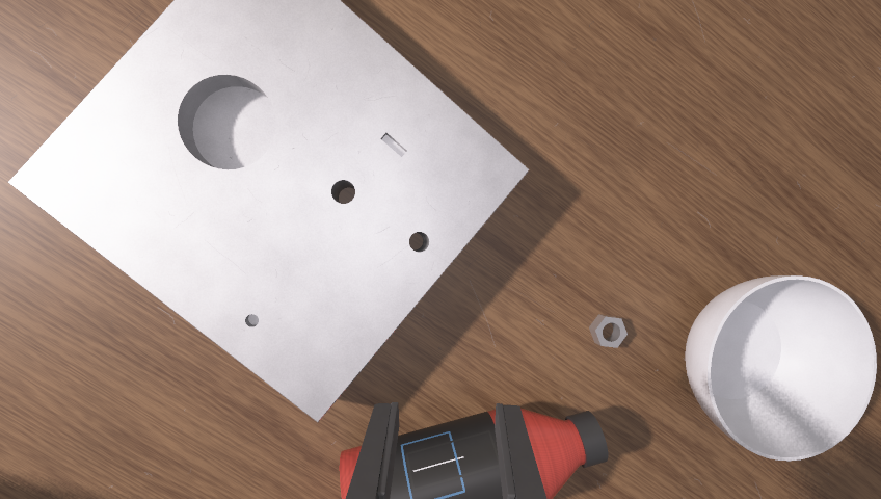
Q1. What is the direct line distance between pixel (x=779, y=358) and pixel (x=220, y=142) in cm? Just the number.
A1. 38.4

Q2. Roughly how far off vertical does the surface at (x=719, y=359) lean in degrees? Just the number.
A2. 90

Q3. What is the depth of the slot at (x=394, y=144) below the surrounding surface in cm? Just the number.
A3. 0.6

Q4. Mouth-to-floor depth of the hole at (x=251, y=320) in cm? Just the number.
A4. 0.6

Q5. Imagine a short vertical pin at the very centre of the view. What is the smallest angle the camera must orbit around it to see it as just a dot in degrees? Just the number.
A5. 7

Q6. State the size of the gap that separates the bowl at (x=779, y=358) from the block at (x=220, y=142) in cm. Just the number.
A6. 13.9

